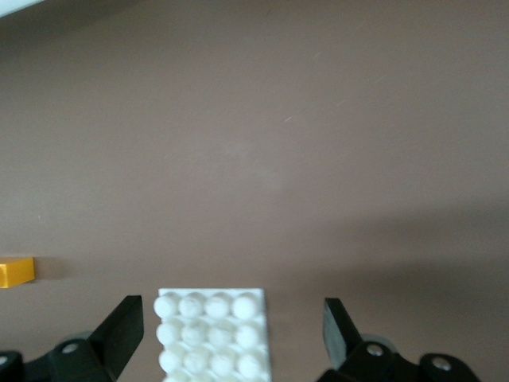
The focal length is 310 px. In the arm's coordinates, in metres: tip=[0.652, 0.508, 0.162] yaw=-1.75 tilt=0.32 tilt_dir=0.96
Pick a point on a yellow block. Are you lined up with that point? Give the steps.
Yellow block: pixel (17, 270)
Spot straight below the gripper: (290, 250)
Gap right in the picture ≈ -0.362 m
Gap up in the picture ≈ -0.035 m
Picture right, in the arm's axes = (cos(yaw), sin(yaw)) = (cos(-1.75), sin(-1.75)) = (-0.178, -0.984)
Picture up, in the arm's axes = (-sin(yaw), cos(yaw)) = (0.984, -0.178)
Move = gap right × picture right + gap up × picture up = -0.362 × (-0.178, -0.984) + (-0.035) × (0.984, -0.178) = (0.030, 0.362) m
New position = tip + move = (0.652, 0.508) + (0.030, 0.362) = (0.682, 0.870) m
Distance to move = √(0.030² + 0.362²) = 0.363 m
Lined up (within 0.02 m)? 0.363 ≥ 0.02, so no
